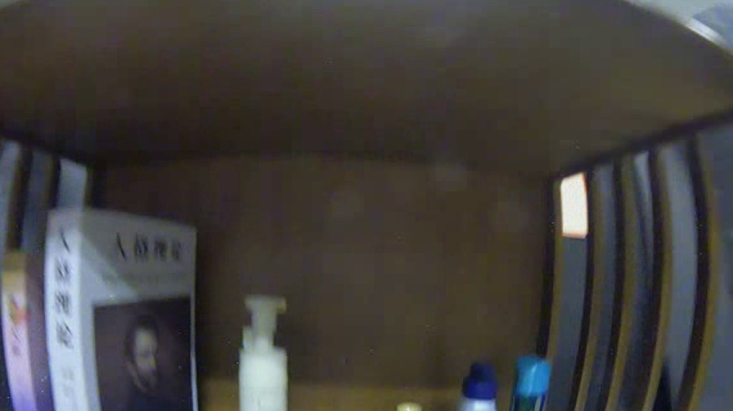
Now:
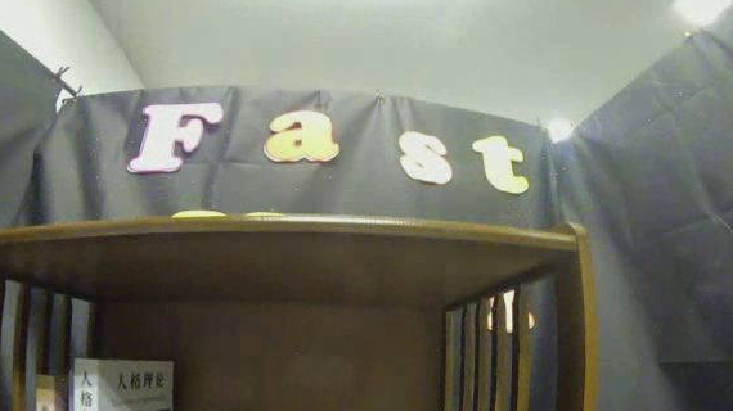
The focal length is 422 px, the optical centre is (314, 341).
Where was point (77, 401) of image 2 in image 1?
[51, 278]
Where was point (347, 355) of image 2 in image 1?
[433, 228]
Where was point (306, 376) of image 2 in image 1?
[379, 254]
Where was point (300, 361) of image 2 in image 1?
[370, 234]
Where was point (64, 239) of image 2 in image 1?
[39, 1]
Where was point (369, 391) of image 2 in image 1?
[461, 277]
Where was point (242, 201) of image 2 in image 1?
hidden
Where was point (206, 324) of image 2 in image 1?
[242, 186]
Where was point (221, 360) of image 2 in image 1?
[263, 232]
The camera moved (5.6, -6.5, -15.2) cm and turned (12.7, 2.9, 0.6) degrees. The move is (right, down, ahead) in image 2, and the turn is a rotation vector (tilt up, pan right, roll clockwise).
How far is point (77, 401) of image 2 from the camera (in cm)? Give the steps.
Match in image 1: (51, 278)
Lens distortion: too large to triangulate
Estimated depth ≈ 39.3 cm
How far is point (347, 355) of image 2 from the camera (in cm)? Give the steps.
Match in image 1: (433, 228)
Lens distortion: too large to triangulate
Estimated depth ≈ 59.8 cm
